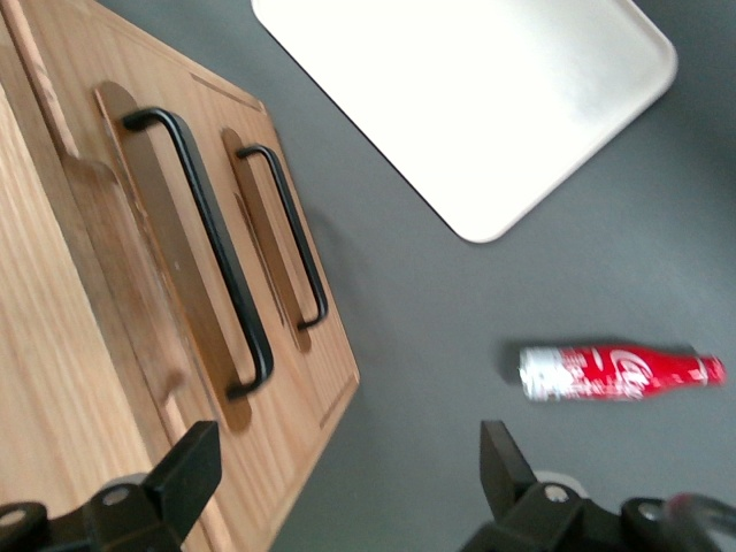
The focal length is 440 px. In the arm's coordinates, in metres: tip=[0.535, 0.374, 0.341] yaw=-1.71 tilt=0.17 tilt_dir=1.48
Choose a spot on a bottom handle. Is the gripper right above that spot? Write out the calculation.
Bottom handle: at (300, 242)
Where the gripper would land: (420, 279)
Gap right in the image ~ -0.101 m
Gap up in the image ~ 0.051 m
Image right, in the arm's axes = (cos(yaw), sin(yaw)) = (cos(-1.71), sin(-1.71)) = (-0.139, -0.990)
Image up, in the arm's axes = (-sin(yaw), cos(yaw)) = (0.990, -0.139)
Move = gap right * image right + gap up * image up = -0.101 * (-0.139, -0.990) + 0.051 * (0.990, -0.139) = (0.065, 0.093) m
New position = tip + move = (0.535, 0.374) + (0.065, 0.093) = (0.600, 0.467) m
Length of the move = sqrt(0.065**2 + 0.093**2) = 0.113 m
Lined up (within 0.02 m)? 0.113 >= 0.02, so no
